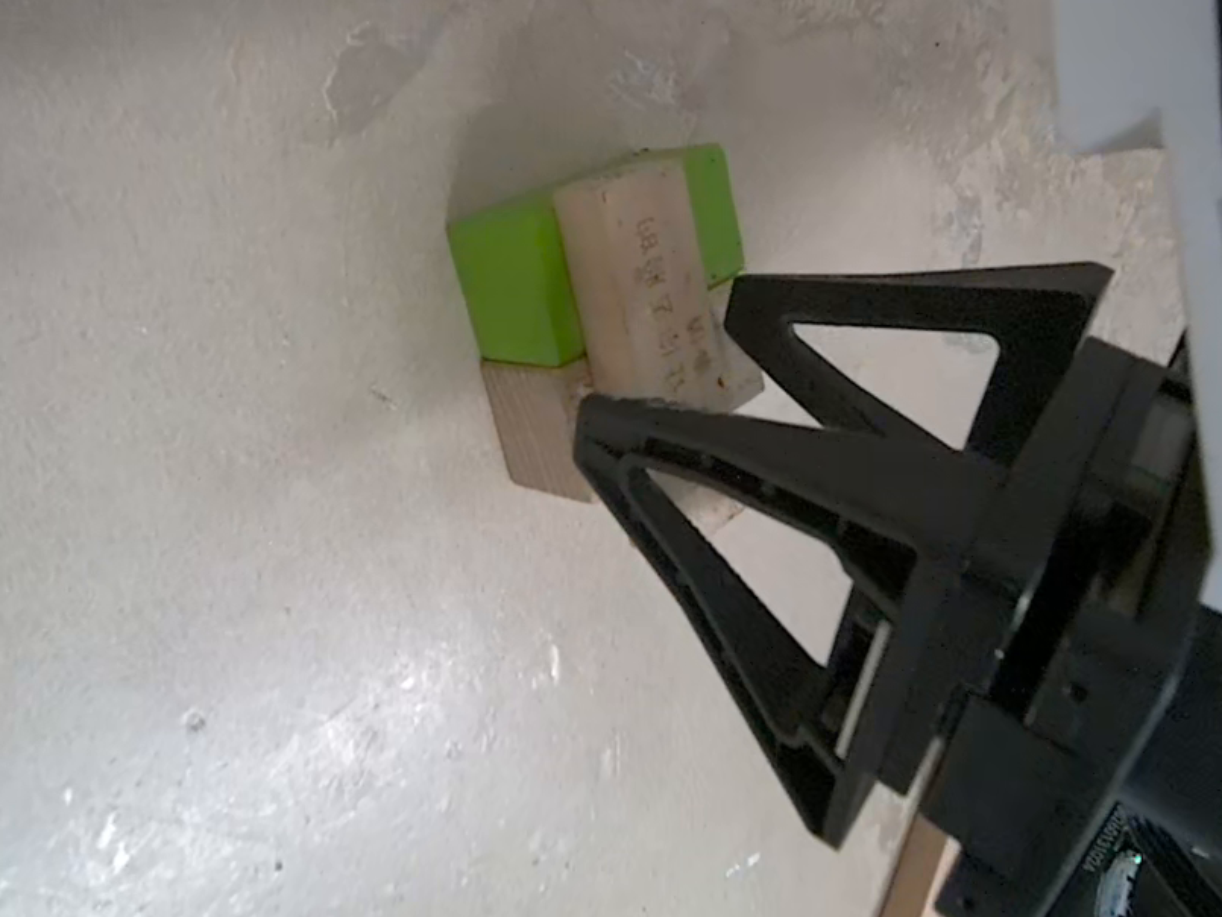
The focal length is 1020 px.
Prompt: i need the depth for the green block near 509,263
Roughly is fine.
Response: 21 cm

